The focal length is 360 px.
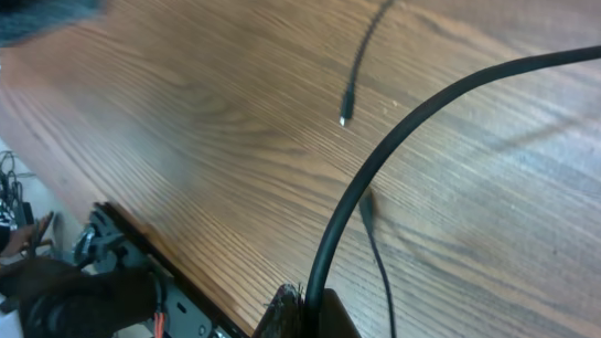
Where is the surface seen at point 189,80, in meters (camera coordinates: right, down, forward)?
(-0.135, -0.108, 0.444)

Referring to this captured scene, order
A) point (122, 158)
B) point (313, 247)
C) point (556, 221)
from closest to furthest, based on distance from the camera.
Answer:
point (556, 221), point (313, 247), point (122, 158)

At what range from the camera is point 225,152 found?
1.347ft

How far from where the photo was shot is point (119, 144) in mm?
501

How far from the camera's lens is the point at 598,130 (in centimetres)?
24.7

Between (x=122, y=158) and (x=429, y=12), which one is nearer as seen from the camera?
(x=429, y=12)

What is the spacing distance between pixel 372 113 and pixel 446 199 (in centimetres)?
10.1

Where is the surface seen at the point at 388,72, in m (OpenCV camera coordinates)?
(0.081, -0.088, 0.324)

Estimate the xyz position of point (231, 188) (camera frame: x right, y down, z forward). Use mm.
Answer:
(-77, 22, 404)

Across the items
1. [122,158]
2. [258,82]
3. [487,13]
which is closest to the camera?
[487,13]

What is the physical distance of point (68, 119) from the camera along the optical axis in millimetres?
563

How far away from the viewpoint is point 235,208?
1.311 ft

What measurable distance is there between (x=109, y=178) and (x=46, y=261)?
0.193m

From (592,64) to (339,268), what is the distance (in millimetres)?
261

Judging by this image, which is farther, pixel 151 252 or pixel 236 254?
pixel 151 252

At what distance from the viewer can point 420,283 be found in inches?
11.84

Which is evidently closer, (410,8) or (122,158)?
(410,8)

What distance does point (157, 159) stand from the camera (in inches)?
18.27

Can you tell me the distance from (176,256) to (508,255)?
0.357 metres

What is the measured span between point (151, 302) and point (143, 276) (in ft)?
0.096

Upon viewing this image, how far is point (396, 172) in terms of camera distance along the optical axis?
12.42 inches

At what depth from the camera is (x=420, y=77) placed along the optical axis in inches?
12.20

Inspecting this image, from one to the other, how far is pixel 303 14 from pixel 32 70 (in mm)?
521
